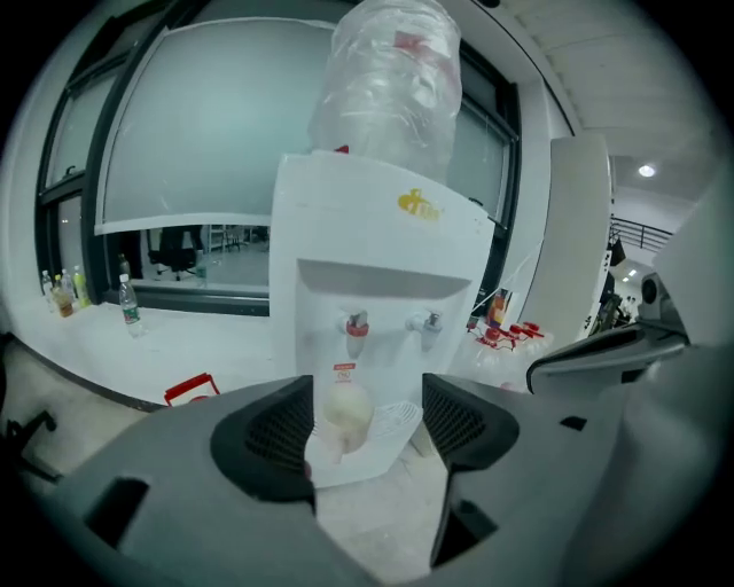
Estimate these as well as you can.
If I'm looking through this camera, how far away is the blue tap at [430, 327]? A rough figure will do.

22 centimeters

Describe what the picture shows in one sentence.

A gripper is open in front of a white water dispenser with a large plastic-wrapped bottle on top, standing by a window with bottles on the ledge nearby.

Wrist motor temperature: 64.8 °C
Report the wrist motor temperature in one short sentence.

The wrist motor temperature is 64.8 °C.

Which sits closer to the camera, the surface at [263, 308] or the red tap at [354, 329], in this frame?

the red tap at [354, 329]

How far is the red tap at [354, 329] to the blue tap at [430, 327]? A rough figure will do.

10 centimeters

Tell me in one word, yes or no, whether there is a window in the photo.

Yes

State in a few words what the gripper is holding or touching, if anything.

Nothing, the jaws look open

